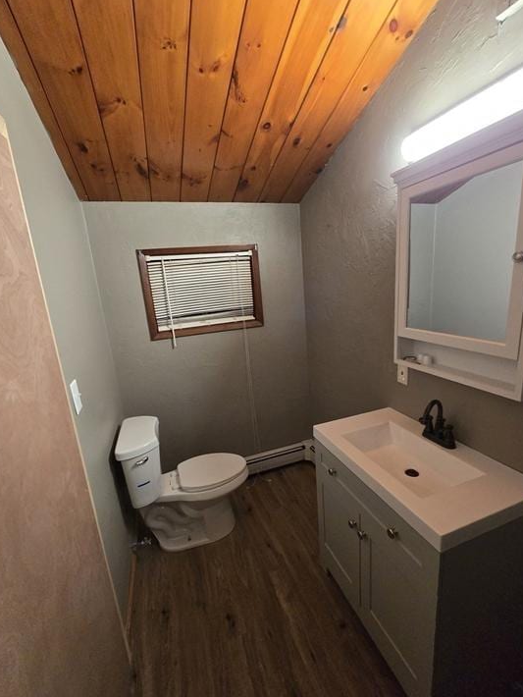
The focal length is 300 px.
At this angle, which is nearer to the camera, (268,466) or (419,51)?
(419,51)

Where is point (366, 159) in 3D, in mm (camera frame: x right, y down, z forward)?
(530, -948, 1495)

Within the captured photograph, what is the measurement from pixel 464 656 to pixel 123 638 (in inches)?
49.8

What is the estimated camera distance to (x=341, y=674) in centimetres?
118

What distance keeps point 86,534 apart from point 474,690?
4.57ft

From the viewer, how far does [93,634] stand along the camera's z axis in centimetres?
93

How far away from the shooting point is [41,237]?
42.9 inches

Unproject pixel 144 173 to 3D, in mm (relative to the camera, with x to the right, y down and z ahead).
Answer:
(-646, -971, 1688)

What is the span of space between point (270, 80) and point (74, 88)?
0.77 metres

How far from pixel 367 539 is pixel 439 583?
350 mm

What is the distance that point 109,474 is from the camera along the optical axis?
152 centimetres

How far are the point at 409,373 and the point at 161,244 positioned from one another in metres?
1.71

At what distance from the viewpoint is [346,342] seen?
6.25 feet

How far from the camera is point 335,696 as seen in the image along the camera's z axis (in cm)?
112

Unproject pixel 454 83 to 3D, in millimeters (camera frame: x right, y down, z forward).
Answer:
(687, -937, 1049)

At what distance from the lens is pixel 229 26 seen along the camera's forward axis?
105cm

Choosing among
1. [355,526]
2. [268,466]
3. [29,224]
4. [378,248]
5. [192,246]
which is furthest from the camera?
[268,466]

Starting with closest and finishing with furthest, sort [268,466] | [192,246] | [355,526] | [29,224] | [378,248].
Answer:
[29,224] → [355,526] → [378,248] → [192,246] → [268,466]

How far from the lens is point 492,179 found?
955 mm

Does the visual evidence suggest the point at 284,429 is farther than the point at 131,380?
Yes

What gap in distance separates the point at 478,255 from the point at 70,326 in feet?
5.19

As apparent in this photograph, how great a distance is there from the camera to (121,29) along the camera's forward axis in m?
1.01
